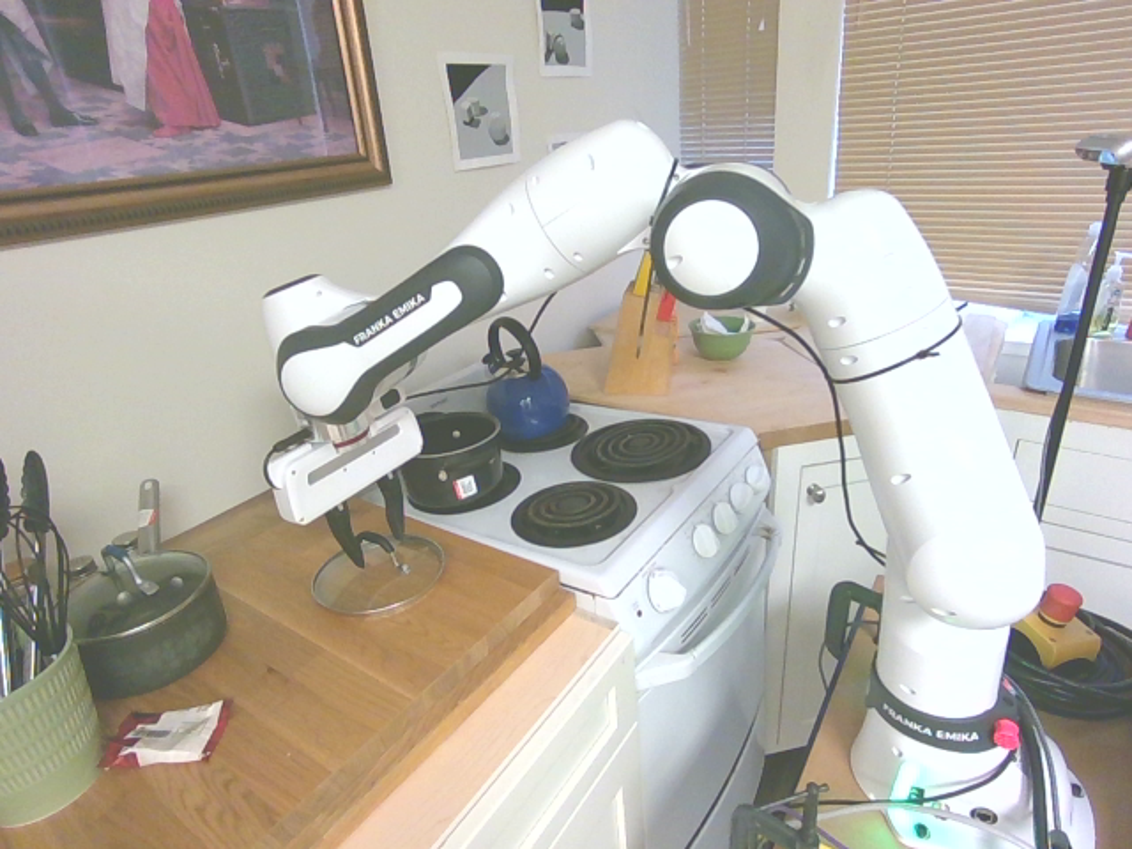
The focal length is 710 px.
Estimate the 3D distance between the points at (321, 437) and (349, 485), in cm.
7.2
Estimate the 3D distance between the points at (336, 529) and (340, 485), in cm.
6.0
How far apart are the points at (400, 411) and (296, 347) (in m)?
0.231
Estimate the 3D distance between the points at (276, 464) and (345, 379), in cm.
18.5
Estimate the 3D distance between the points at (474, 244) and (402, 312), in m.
0.088
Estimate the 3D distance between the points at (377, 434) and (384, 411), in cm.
3.6
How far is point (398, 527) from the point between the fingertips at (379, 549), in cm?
3.6
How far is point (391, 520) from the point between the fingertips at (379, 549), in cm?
3.9
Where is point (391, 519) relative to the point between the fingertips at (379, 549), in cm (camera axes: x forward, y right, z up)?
1.0, 1.3, 3.7
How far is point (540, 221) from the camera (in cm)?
60.9
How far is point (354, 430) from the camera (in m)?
0.812
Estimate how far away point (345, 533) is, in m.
0.853
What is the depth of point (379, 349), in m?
0.648
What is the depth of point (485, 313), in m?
0.640
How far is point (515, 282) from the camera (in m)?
0.628
